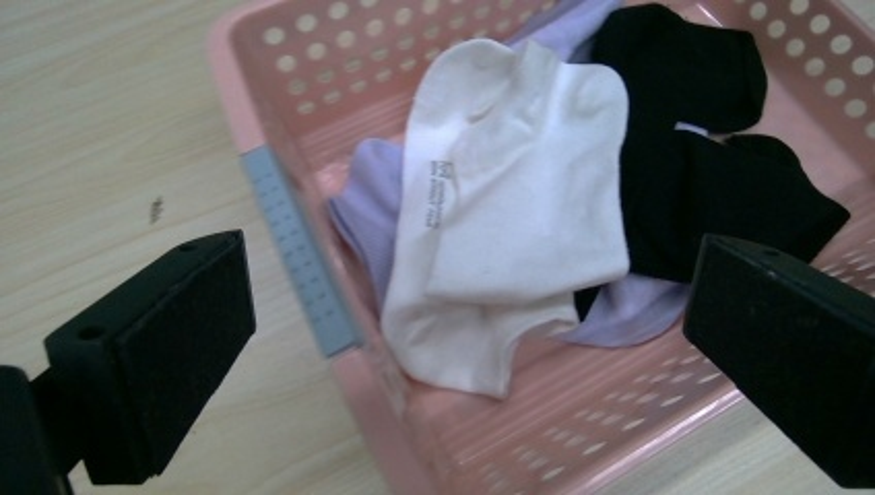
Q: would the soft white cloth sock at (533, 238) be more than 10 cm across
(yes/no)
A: No
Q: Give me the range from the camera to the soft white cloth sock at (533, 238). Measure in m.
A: 0.19 m
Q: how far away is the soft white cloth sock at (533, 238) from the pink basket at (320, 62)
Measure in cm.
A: 13 cm
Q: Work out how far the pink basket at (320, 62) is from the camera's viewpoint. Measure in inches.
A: 8 in
